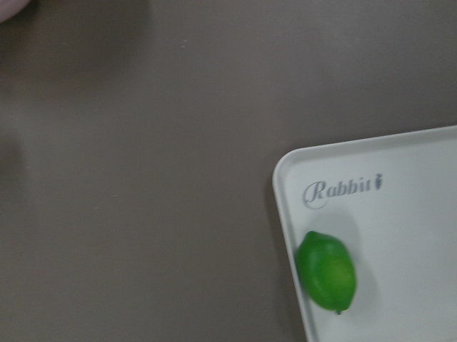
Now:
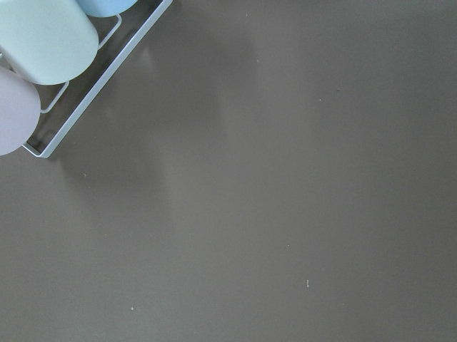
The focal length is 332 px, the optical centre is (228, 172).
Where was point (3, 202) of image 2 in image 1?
out of view
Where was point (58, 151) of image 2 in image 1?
out of view
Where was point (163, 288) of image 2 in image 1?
out of view
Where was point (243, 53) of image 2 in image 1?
[11, 159]
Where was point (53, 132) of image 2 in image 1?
out of view
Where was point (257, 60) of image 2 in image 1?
[26, 167]
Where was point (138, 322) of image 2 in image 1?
out of view
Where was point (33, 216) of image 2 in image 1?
out of view
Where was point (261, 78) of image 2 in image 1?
[30, 186]
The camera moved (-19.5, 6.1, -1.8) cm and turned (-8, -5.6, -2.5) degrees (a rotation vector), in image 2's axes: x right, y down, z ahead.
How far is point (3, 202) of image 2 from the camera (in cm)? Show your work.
In image 1: out of view, so can't triangulate
Depth by eye ≈ 35.9 cm
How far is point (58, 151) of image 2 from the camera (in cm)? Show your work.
In image 1: out of view, so can't triangulate
Depth by eye ≈ 35.9 cm
